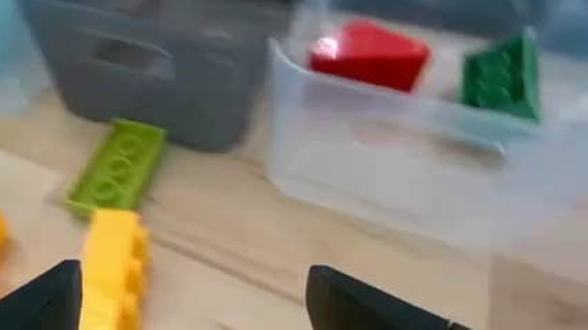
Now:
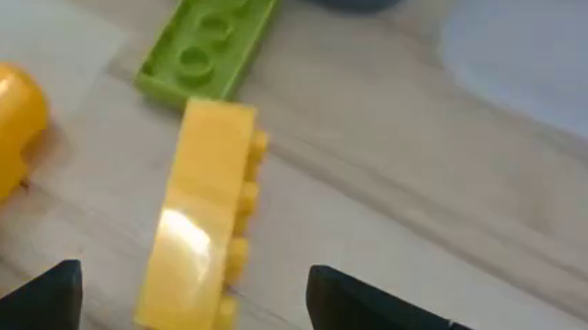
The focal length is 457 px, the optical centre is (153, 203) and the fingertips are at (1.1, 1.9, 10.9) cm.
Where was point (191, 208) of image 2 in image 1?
[97, 278]
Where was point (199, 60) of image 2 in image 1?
[109, 188]
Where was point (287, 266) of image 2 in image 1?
[174, 320]
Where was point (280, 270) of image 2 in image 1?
[168, 319]
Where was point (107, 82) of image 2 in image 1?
[47, 207]
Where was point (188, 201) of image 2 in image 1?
[95, 274]
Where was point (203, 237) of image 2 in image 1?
[105, 295]
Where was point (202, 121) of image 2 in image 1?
[103, 222]
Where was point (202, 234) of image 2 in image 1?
[104, 293]
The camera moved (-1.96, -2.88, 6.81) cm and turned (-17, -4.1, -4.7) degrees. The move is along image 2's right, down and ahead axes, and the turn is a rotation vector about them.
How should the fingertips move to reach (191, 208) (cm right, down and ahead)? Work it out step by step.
Same point in image 1: (97, 278)
Lens distortion: small
Corrected for the turn = (97, 278) rotated by (17, 4.1, 4.7) degrees = (130, 138)
Parallax in y = 138 - 208 = -70 px
Pixels from centre = 138 - 203 = -65 px
Depth = (focal length × move down - pixels from centre × move ahead) / parallax = (457 × (-2.88) - (-65) × 6.81) / (-70) = (-1316.16 - (-442.65)) / (-70) = -873.51 / (-70) = 12.5 cm
Right of the camera = (x - centre x) × depth / focal length = (191 - 153) × 12.5 / 457 = 1.0 cm
Down from the camera = (y - centre y) × depth / focal length = (208 - 203) × 12.5 / 457 = 0.1 cm
From the fingertips = (right, down, depth) - fingertips = (1.0, 0.1, 12.5) - (1.1, 1.9, 10.9) = (-0.1, -1.8, 1.6) cm
Would the fingertips close on that exact spot? no
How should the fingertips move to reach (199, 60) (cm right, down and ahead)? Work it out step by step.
Same point in image 1: (109, 188)
Lens distortion: small
Corrected for the turn = (109, 188) rotated by (17, 4.1, 4.7) degrees = (148, 45)
Parallax in x = 148 - 199 = -51 px
Pixels from centre = 148 - 153 = -5 px
Depth = (focal length × move right - pixels from centre × move ahead) / parallax = (457 × (-1.96) - (-5) × 6.81) / (-51) = (-895.72 - (-34.05)) / (-51) = -861.67 / (-51) = 16.9 cm
Right of the camera = (x - centre x) × depth / focal length = (199 - 153) × 16.9 / 457 = 1.7 cm
Down from the camera = (y - centre y) × depth / focal length = (60 - 203) × 16.9 / 457 = -5.3 cm
From the fingertips = (right, down, depth) - fingertips = (1.7, -5.3, 16.9) - (1.1, 1.9, 10.9) = (0.6, -7.2, 6.0) cm
Would the fingertips close on that exact spot? no
